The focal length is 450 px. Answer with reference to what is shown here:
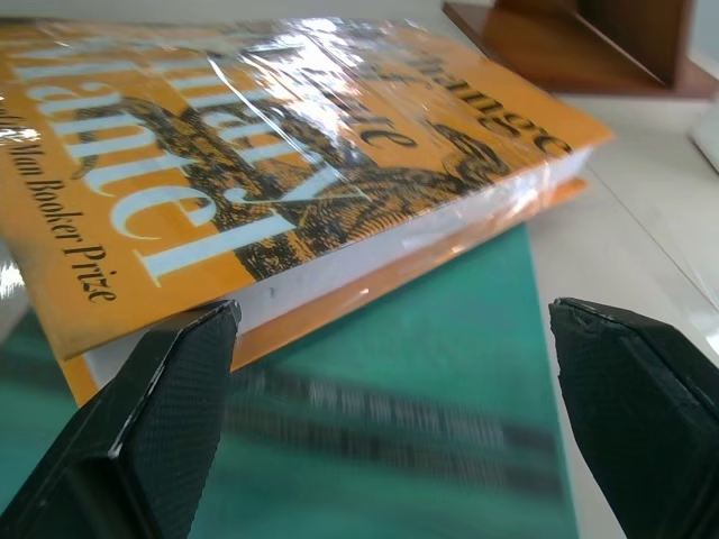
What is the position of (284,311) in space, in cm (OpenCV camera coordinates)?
(-2.1, 1.3, 13.4)

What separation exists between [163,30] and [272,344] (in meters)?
0.18

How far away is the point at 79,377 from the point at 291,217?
0.218 feet

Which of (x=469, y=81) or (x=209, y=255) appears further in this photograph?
(x=469, y=81)

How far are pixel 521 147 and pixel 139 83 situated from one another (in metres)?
0.16

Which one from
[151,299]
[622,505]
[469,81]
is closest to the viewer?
[622,505]

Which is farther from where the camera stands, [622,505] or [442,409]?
[442,409]

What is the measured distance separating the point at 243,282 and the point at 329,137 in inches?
3.16

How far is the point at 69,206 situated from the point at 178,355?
75mm

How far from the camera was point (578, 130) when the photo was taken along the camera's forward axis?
0.706ft

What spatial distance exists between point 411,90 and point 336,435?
0.544 feet

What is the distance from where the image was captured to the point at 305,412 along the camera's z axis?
0.14 m

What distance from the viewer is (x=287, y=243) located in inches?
4.78

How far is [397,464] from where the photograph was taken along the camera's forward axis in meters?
0.13

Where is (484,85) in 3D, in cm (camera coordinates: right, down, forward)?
(7.0, -9.8, 23.6)

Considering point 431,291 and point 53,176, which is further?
point 431,291

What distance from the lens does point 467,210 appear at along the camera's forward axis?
16.3 cm

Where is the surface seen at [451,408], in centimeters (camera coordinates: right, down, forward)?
(3.2, 4.6, 14.6)

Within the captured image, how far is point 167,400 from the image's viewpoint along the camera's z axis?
6.6cm

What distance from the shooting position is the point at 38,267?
0.332 feet

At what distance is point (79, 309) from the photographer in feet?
0.31

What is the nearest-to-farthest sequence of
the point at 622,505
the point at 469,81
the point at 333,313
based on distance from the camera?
the point at 622,505
the point at 333,313
the point at 469,81

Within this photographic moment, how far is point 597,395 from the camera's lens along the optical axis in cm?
8.1
